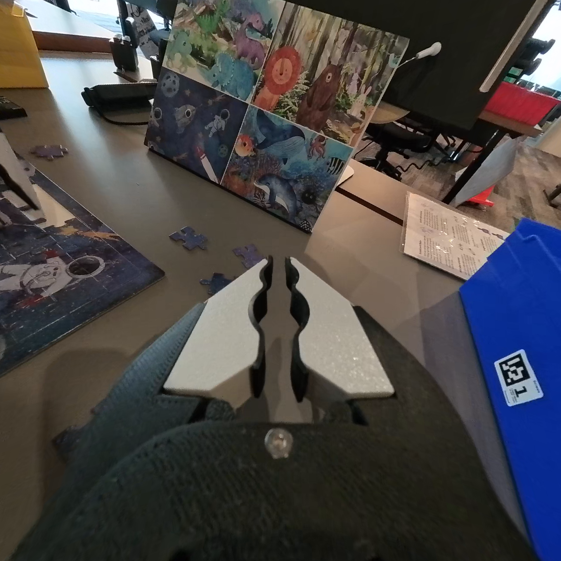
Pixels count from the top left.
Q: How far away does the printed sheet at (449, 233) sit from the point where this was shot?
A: about 39.6 centimetres
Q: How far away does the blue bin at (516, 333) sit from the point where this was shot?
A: about 20.5 centimetres
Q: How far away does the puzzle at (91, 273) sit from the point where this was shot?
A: about 20.8 centimetres
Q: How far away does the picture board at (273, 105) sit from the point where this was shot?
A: about 29.6 centimetres
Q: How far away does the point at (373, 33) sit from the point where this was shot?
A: about 24.9 centimetres
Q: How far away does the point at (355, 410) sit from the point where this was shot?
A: about 6.1 centimetres
